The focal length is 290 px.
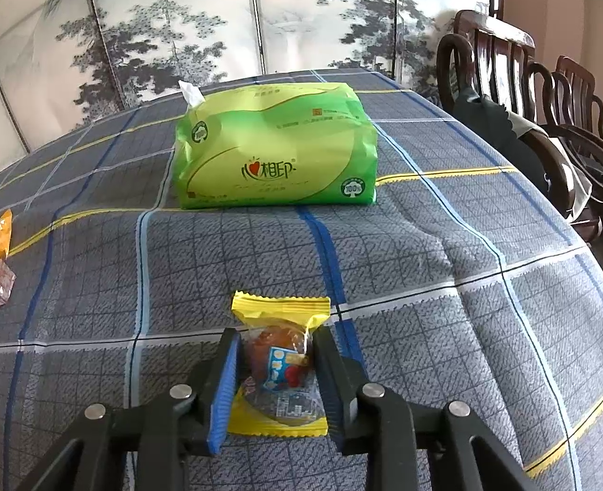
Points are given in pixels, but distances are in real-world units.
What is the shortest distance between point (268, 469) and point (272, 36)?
3.479ft

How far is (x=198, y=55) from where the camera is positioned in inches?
29.46

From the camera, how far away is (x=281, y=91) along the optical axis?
170 mm

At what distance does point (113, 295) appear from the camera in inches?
5.64

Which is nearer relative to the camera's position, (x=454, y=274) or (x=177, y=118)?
(x=454, y=274)

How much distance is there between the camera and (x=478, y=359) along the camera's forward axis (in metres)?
0.11

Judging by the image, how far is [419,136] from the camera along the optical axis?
267mm

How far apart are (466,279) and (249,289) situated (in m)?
0.12

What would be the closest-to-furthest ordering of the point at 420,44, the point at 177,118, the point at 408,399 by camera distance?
the point at 408,399 → the point at 177,118 → the point at 420,44

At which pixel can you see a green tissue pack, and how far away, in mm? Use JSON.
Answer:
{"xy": [276, 150], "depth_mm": 163}

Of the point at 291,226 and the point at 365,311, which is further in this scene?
the point at 291,226

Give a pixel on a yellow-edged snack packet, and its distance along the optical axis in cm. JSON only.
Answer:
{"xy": [281, 358], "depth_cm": 10.3}

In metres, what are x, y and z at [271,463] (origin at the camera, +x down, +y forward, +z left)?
(0.086, 0.090, 0.010)

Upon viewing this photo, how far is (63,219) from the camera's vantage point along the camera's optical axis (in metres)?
0.18

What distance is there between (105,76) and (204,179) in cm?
90.3

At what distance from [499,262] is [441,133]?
18.4 centimetres

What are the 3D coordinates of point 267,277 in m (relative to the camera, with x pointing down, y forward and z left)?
(0.016, 0.141, 0.017)

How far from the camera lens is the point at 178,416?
0.06m

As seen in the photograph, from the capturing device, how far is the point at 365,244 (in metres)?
0.15
